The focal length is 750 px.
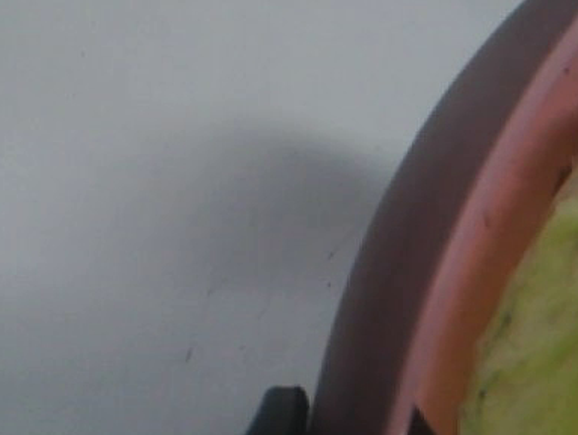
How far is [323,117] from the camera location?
0.338 meters

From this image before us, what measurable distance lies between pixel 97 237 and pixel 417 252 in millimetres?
222

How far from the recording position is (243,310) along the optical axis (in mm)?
333

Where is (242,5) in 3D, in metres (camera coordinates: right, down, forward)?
(-0.018, -0.085, 0.307)

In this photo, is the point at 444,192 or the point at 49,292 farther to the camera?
the point at 49,292

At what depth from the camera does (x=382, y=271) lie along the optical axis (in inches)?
3.65

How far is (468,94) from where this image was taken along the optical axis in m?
0.096

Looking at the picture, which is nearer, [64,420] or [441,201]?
[441,201]

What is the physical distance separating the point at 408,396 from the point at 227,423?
0.269 meters

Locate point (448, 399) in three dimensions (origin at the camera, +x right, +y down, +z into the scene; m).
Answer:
(0.026, 0.030, 0.121)

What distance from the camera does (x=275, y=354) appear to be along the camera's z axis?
1.139ft

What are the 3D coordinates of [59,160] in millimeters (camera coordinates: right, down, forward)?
(-82, -20, 278)

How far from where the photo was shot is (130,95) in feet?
0.945

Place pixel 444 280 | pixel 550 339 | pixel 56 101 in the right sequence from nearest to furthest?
pixel 444 280, pixel 550 339, pixel 56 101

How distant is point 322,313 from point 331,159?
7.4cm

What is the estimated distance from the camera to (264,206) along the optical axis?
1.081ft

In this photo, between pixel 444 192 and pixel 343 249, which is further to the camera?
pixel 343 249

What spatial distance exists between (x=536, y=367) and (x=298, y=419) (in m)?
0.044

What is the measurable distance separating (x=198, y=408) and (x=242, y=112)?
0.425 feet

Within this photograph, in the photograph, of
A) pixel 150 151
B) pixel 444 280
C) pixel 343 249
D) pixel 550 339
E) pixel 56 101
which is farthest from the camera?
pixel 343 249

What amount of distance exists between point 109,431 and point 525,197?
235 millimetres

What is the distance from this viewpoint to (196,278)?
0.318m

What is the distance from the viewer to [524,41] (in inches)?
3.68
